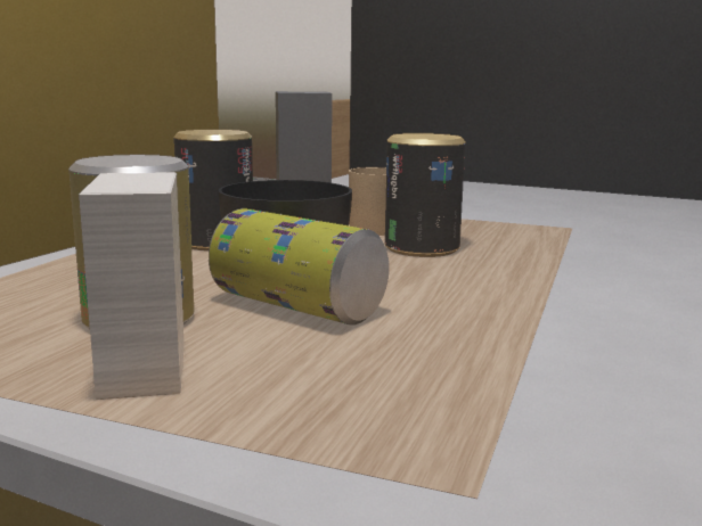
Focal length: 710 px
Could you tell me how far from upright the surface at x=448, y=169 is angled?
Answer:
0 deg
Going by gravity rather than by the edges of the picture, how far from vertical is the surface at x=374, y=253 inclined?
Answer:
0 deg
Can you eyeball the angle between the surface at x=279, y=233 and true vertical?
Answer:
52 deg
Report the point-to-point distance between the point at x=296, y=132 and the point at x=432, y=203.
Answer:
238 mm
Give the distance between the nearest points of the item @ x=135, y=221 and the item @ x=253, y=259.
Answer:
69 mm
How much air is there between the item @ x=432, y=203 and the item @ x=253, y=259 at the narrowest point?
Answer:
144 mm
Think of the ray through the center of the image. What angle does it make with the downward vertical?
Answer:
75 deg
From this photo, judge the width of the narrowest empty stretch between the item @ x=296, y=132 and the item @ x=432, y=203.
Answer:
148 mm
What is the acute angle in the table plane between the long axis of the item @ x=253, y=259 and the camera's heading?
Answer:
54 deg
